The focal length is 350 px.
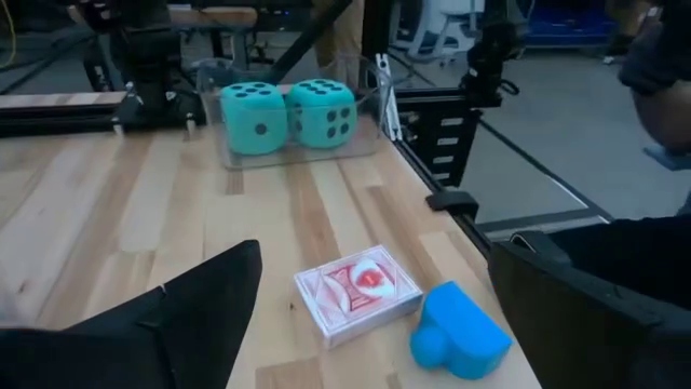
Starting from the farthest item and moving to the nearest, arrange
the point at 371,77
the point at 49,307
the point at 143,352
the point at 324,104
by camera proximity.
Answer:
the point at 371,77 → the point at 324,104 → the point at 49,307 → the point at 143,352

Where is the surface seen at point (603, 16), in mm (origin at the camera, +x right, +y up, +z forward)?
(2962, 2105, 4014)

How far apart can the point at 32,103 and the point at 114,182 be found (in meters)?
0.354

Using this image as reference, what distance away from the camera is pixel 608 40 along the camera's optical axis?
13.490ft

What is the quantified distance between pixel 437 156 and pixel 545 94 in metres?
3.374

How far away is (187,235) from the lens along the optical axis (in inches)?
14.38

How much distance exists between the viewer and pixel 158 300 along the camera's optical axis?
0.067 metres

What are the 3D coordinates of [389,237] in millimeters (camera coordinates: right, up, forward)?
(44, -42, 375)

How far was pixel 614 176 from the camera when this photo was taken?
2185mm

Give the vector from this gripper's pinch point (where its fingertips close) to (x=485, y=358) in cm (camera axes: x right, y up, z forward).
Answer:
(8.4, -9.0, 12.8)

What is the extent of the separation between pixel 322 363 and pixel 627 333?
0.758 feet

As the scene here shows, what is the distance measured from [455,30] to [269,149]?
10.393 feet

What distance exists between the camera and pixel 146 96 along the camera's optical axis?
1.778 feet

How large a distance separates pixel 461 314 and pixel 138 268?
0.947 feet

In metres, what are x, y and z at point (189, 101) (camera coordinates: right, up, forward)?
(-0.262, 0.160, 0.575)

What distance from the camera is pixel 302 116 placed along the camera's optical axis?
0.483m

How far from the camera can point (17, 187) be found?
419 millimetres

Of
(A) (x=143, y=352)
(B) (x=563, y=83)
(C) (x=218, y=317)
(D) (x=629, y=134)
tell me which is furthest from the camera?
(B) (x=563, y=83)

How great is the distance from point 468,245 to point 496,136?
8.029 feet

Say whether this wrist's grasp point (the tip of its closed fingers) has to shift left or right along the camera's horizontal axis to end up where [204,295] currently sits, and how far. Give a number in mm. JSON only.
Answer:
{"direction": "left", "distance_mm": 40}

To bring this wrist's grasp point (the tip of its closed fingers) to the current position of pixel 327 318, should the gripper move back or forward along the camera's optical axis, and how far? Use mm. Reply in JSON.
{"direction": "forward", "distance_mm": 159}

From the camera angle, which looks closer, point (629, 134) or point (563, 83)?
point (629, 134)

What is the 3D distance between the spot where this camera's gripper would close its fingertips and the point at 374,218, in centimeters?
29.1

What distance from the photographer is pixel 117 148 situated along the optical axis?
20.02 inches

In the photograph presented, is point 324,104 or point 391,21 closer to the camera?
point 324,104

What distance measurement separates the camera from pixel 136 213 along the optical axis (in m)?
0.390
